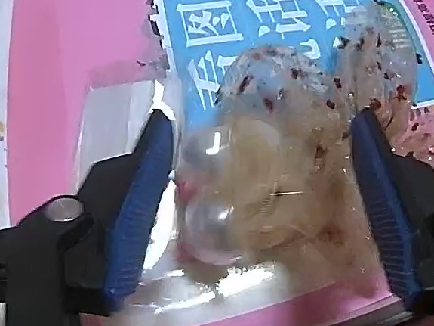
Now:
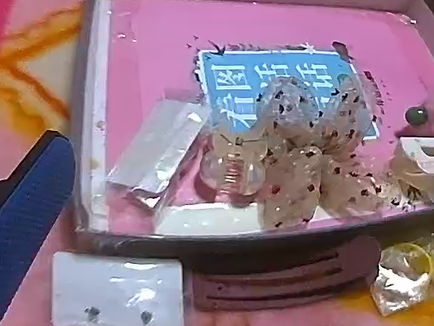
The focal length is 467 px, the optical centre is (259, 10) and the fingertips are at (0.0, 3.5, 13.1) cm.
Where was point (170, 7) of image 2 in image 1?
out of view
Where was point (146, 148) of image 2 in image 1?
[76, 163]
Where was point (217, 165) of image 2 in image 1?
[194, 189]
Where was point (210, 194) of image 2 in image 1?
[189, 247]
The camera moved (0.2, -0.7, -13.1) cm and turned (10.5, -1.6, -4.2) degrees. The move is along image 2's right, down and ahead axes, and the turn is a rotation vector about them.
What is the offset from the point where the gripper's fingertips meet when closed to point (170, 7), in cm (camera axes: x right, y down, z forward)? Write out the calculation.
Match in image 1: out of view, so can't triangulate
Depth ≈ 37.4 cm
Right of the camera = (x − centre x) × depth / focal length = (170 − 259) × 37.4 / 467 = -7.1 cm
Down from the camera = (y − centre y) × depth / focal length = (7 − 10) × 37.4 / 467 = -0.2 cm
Offset = (right, down, depth) − fingertips = (-7.1, -0.2, 37.4) − (0.0, 3.5, 13.1) = (-7.1, -3.7, 24.3) cm
Between the fingers? no
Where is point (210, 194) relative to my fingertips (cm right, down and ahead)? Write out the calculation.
Match in image 1: (189, 247)
Lens distortion: large, but it mostly cancels out here
Without the rotation = (189, 247) rotated by (-10.5, 1.6, 4.2) degrees = (172, 359)
Parallax in y = 359 − 194 = 165 px
Pixels from centre = 359 − 10 = 349 px
Depth = (focal length × move down − pixels from centre × move ahead) / parallax = (467 × (-0.7) − 349 × (-13.1)) / 165 = (-326.9 − (-4571.9)) / 165 = 4245 / 165 = 25.7 cm
Right of the camera ≈ -2.8 cm
Down from the camera ≈ 10.8 cm
Offset = (right, down, depth) − fingertips = (-2.8, 10.8, 25.7) − (0.0, 3.5, 13.1) = (-2.8, 7.3, 12.6) cm
Between the fingers? no
